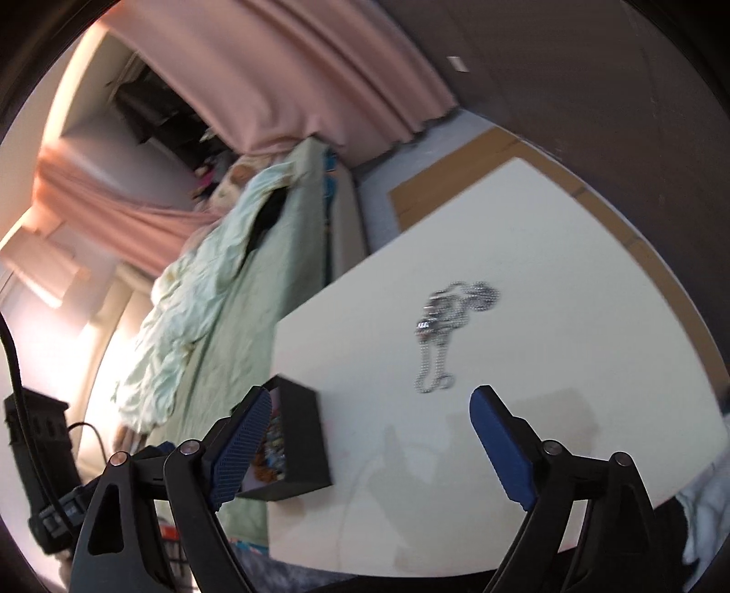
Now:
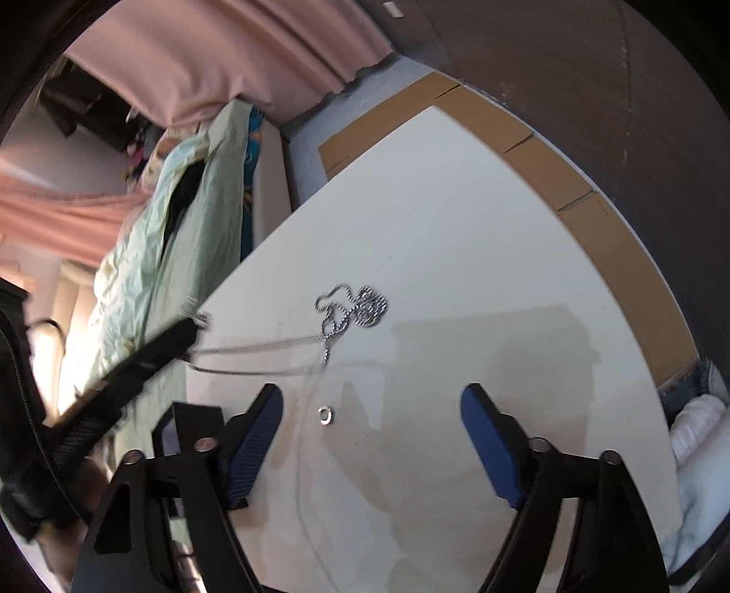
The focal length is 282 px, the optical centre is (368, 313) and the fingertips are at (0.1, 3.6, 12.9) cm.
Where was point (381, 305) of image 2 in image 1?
[494, 295]
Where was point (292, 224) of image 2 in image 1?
[399, 243]
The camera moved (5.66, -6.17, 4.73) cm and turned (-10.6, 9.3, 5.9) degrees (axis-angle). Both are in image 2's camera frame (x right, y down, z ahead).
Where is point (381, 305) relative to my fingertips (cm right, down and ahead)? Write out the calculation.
Match in image 1: (494, 295)
Lens distortion: small
Corrected for the turn = (494, 295) rotated by (10.6, -9.3, -5.9) degrees = (440, 233)
Parallax in y = 233 − 305 = -72 px
Pixels from centre = 233 − 313 = -80 px
Depth = (focal length × move down − pixels from centre × move ahead) ÷ parallax = (282 × (-6.17) − (-80) × 4.73) ÷ (-72) = (-1739.94 − (-378.4)) ÷ (-72) = -1361.54 ÷ (-72) = 18.9 cm
Right of the camera = (x − centre x) × depth ÷ focal length = (381 − 368) × 18.9 ÷ 282 = 0.9 cm
Down from the camera = (y − centre y) × depth ÷ focal length = (305 − 313) × 18.9 ÷ 282 = -0.5 cm
Offset = (right, down, depth) − fingertips = (0.9, -0.5, 18.9) − (0.1, 3.6, 12.9) = (0.8, -4.1, 6.0) cm
Would closing now pinch that exact spot? no
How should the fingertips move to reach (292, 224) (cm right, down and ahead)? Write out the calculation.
Match in image 1: (399, 243)
Lens distortion: too large to triangulate
Depth by eye ≈ 26.9 cm
Right of the camera ≈ -7.7 cm
Down from the camera ≈ -9.1 cm
Offset = (right, down, depth) − fingertips = (-7.7, -9.1, 26.9) − (0.1, 3.6, 12.9) = (-7.8, -12.7, 14.0) cm
Would closing now pinch that exact spot? no
